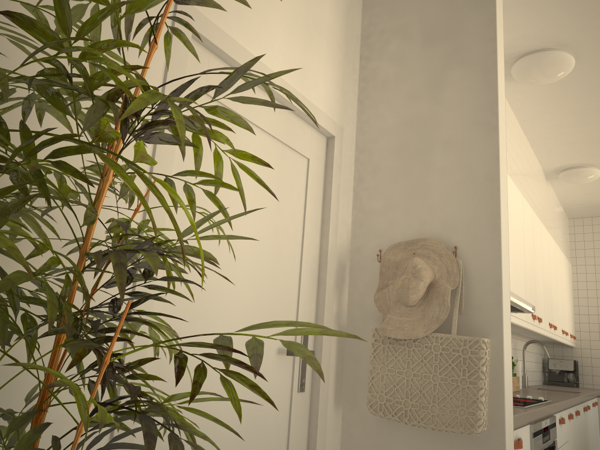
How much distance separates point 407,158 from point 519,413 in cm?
109

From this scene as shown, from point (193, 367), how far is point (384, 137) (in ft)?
4.20

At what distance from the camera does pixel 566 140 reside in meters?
4.19

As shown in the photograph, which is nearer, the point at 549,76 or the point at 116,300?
the point at 116,300

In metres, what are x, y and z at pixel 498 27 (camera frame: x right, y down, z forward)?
(0.80, -0.78, 2.09)

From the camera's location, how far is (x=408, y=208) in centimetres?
209

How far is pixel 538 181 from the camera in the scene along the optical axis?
457 cm

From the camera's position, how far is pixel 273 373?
5.72 feet

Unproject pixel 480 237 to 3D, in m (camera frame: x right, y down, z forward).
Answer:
(0.66, 0.06, 1.90)

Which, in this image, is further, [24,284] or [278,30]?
[278,30]

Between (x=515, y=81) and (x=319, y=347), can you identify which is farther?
(x=515, y=81)

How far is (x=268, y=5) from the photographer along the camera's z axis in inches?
71.3

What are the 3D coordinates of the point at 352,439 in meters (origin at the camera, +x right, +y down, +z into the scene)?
(0.20, 0.83, 1.98)

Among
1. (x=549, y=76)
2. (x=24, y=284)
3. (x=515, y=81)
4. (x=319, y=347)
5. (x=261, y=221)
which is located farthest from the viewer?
(x=515, y=81)

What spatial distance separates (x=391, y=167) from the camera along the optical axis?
217cm

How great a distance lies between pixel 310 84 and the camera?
2.01 meters

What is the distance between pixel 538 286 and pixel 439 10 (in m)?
2.69

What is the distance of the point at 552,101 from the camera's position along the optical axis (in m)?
3.59

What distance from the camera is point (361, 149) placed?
89.6 inches

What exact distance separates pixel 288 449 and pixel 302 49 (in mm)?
1448

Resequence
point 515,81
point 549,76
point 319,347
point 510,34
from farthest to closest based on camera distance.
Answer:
point 515,81 > point 549,76 > point 510,34 > point 319,347

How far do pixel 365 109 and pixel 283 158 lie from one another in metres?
0.62

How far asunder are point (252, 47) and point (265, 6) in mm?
188
